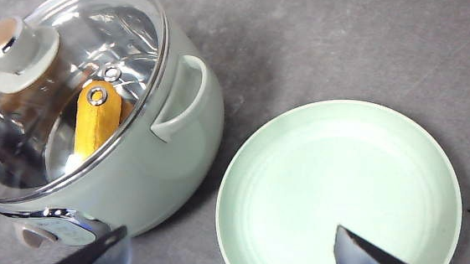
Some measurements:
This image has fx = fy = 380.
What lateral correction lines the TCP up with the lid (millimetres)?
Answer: left 192 mm
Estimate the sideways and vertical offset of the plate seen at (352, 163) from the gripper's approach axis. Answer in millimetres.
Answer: right 109 mm and down 54 mm
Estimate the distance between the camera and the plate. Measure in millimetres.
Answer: 345 mm
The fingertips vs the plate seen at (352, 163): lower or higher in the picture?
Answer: lower
